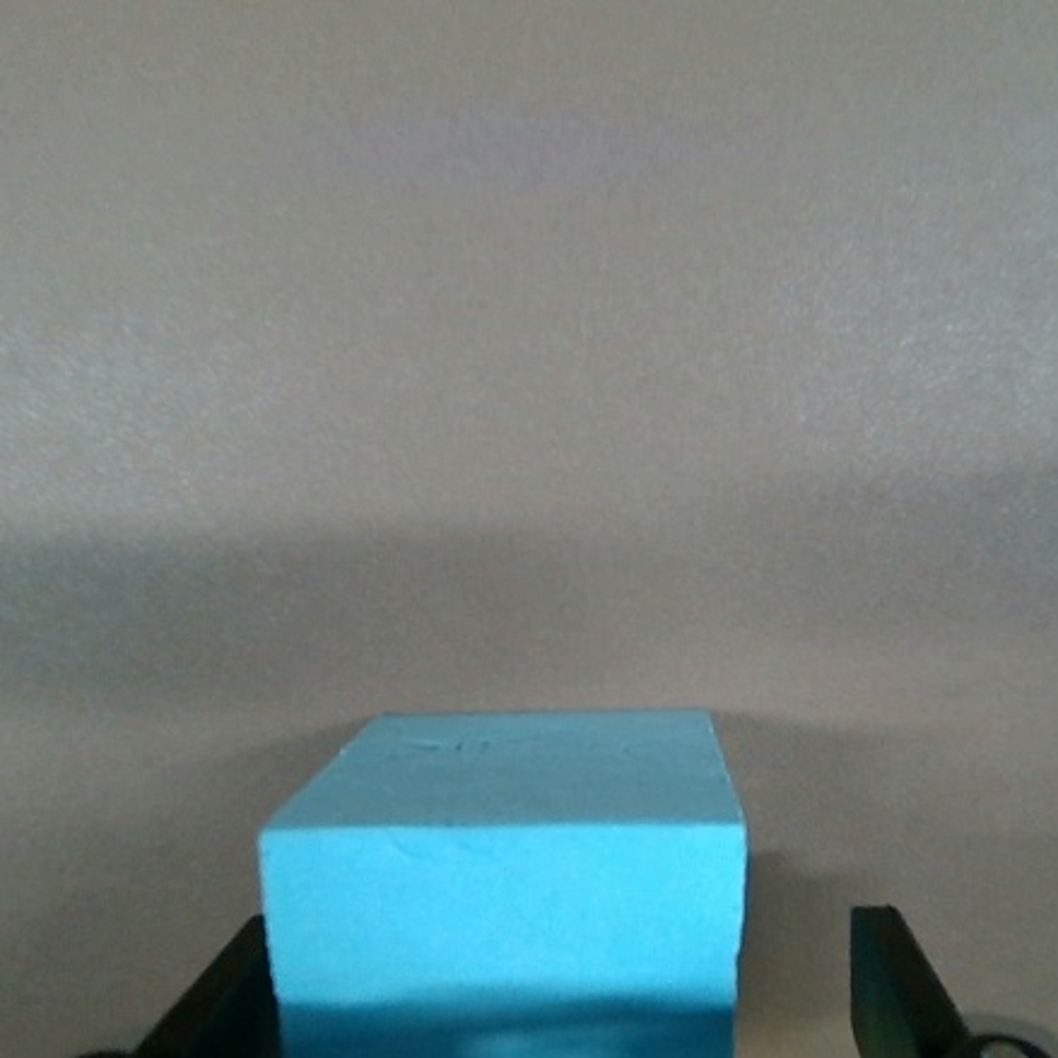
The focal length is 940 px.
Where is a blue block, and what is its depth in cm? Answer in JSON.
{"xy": [504, 892], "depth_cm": 11.2}
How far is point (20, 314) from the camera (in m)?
0.16
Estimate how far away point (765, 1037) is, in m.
0.18
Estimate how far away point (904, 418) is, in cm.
16.8
